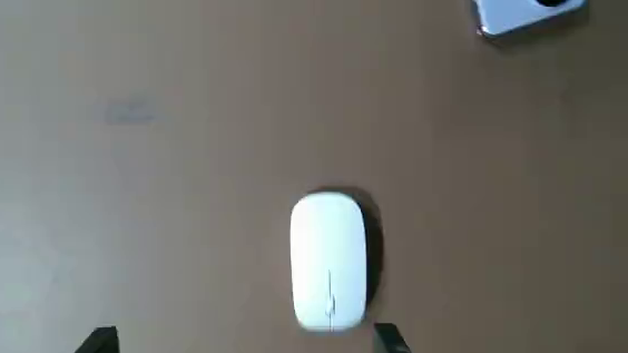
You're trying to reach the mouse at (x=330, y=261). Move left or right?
Right
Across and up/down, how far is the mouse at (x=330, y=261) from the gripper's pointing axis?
Right: 52 mm and down: 29 mm
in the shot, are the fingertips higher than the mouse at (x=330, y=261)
No
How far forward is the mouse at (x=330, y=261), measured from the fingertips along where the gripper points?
173 mm
